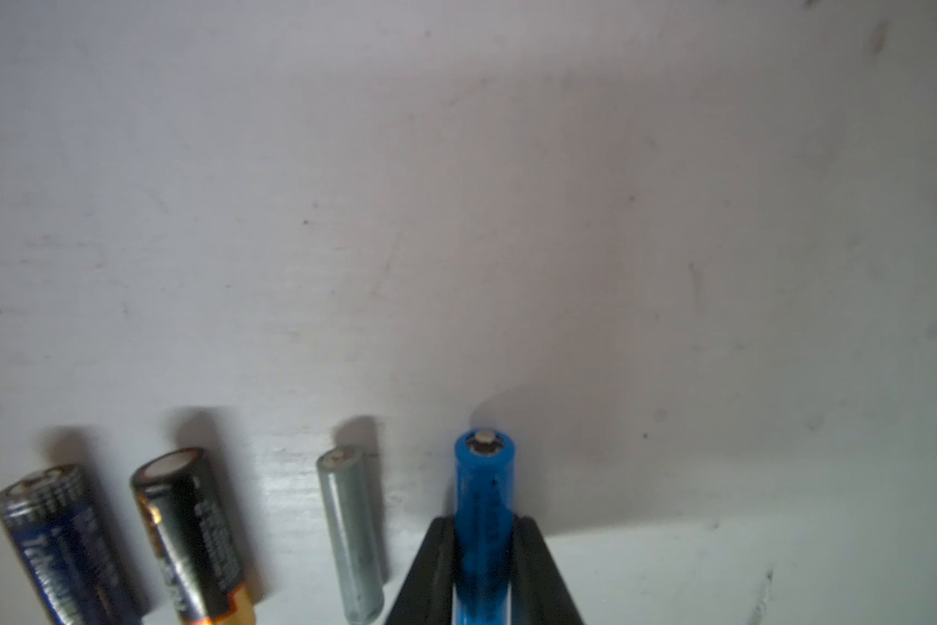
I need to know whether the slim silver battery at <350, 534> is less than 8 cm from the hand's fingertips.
Yep.
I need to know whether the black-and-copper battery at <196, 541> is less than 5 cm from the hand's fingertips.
Nope.
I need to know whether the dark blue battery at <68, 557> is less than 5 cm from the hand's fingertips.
Nope.
